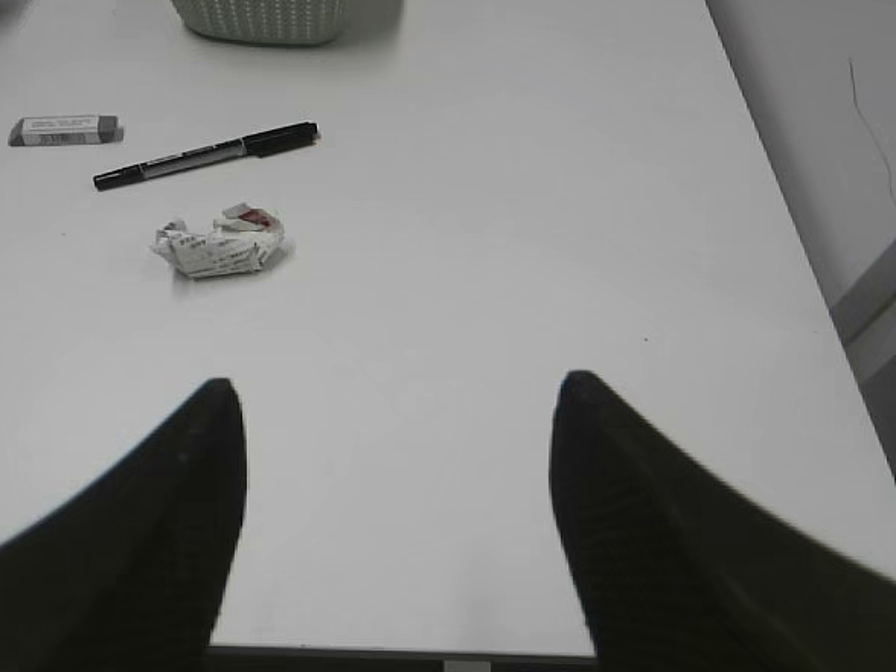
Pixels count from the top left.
end effector to the grey-and-white eraser axial (cm) = 35.8
the grey-and-white eraser side relative to gripper (left/right) = left
